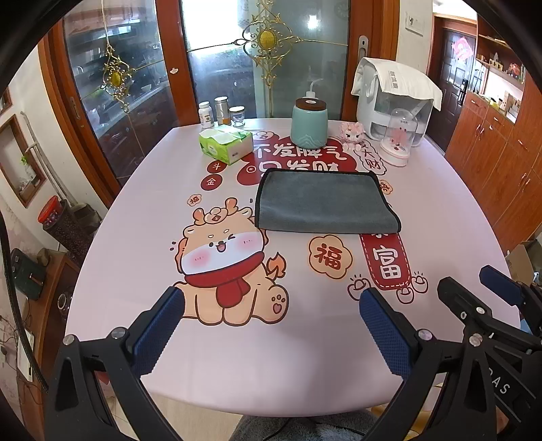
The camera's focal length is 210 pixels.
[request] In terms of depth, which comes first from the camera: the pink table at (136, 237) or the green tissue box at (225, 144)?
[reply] the pink table
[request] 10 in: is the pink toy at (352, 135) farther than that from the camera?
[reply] yep
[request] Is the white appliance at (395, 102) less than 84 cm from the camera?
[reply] yep
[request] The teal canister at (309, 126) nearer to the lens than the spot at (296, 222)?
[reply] nope
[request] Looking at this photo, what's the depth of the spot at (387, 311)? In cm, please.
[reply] 8.2 cm
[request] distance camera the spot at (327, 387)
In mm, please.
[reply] 228 mm
